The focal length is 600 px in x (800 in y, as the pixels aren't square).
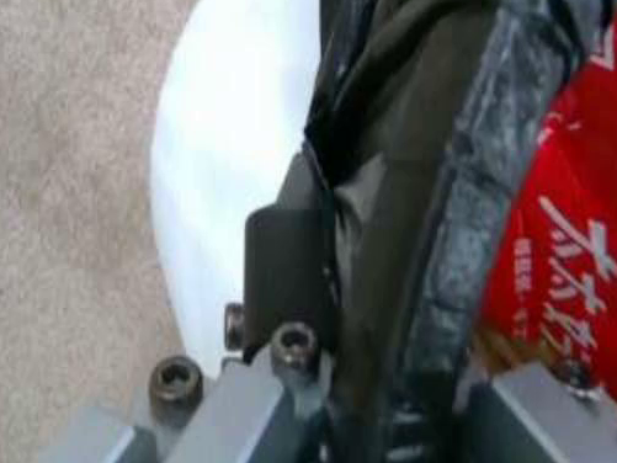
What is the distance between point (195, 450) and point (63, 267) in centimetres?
45.0

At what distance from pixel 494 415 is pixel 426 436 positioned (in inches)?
0.53

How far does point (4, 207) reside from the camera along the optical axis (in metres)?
0.457

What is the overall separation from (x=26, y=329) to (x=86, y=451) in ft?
1.407

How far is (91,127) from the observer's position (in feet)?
1.699

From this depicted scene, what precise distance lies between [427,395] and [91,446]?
0.045 m

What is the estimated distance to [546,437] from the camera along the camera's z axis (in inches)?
3.18

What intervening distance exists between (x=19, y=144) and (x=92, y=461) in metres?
0.450

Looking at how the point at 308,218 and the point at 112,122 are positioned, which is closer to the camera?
the point at 308,218

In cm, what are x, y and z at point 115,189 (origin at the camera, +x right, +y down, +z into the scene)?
(-17.4, -2.9, 52.7)

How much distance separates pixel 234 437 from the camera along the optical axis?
0.079 metres

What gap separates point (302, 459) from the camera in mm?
93

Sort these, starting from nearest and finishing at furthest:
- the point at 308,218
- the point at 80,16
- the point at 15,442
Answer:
1. the point at 308,218
2. the point at 15,442
3. the point at 80,16

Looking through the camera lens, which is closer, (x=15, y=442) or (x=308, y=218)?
(x=308, y=218)

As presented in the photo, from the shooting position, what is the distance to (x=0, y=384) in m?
0.443

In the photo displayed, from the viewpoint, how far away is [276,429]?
8.5 centimetres

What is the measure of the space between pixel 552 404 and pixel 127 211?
0.489 metres

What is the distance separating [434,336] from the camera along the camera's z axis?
0.081 m

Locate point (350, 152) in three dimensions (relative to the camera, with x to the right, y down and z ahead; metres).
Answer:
(0.008, -0.011, 0.110)

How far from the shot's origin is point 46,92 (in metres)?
0.491

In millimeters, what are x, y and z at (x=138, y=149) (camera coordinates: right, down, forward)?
(-158, -57, 546)

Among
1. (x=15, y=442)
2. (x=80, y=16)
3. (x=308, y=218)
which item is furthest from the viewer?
(x=80, y=16)
